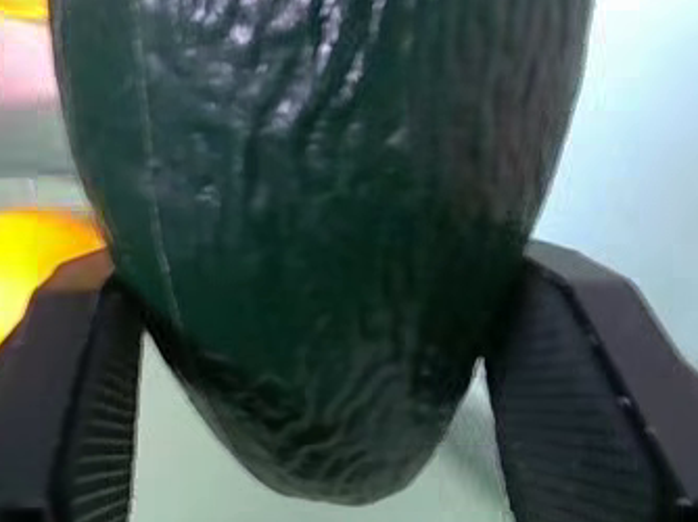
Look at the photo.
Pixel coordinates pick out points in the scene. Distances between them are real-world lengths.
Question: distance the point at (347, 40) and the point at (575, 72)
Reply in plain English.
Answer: I'd say 2.6 cm.

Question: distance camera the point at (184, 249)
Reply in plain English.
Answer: I'd estimate 6.9 cm.

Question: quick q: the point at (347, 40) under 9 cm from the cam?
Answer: yes

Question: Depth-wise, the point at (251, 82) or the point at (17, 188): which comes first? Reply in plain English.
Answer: Should be the point at (251, 82).

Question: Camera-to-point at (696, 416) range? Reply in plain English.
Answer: Approximately 6.9 cm.

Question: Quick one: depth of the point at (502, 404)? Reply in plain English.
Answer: Close to 9.1 cm.

